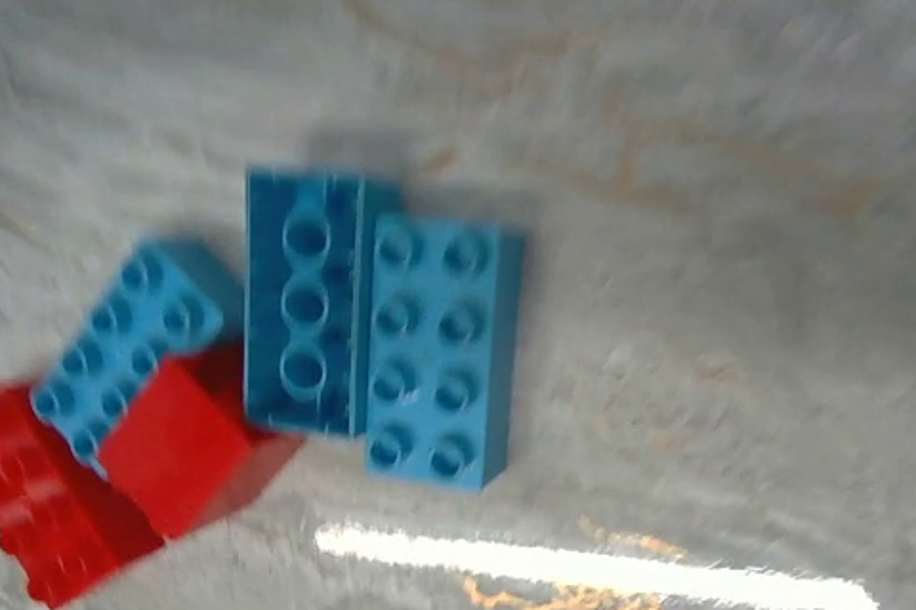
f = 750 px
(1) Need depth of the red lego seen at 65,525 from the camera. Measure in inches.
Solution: 8.4 in
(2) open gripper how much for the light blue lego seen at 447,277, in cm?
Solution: 3.5 cm
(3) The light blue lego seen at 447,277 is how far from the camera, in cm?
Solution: 17.4 cm
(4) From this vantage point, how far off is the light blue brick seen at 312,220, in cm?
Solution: 17.7 cm
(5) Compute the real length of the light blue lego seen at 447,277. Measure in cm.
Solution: 6.3 cm
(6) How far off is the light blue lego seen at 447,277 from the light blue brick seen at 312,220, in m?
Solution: 0.036 m
